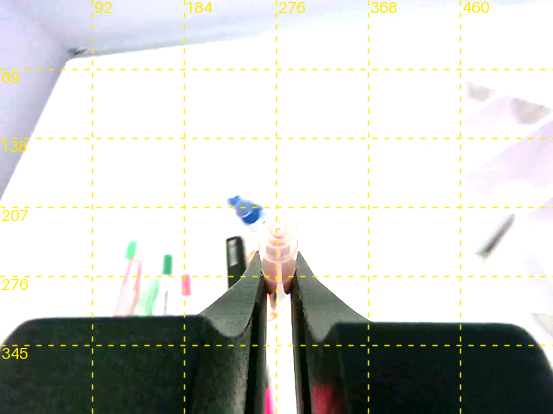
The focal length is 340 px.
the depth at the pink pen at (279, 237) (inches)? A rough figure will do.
4
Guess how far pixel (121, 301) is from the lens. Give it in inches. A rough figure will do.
18
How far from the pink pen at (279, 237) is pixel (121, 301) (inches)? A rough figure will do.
17
